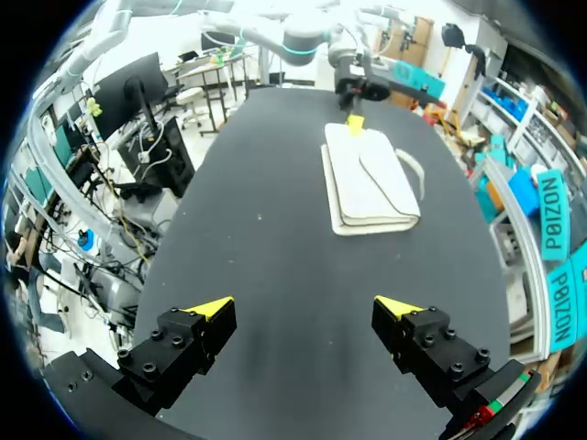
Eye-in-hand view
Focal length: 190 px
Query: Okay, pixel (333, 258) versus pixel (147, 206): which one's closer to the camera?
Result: pixel (333, 258)
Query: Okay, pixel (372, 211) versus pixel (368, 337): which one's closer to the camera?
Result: pixel (368, 337)
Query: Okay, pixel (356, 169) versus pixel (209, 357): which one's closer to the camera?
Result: pixel (209, 357)
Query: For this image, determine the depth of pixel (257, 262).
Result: 25.1 cm
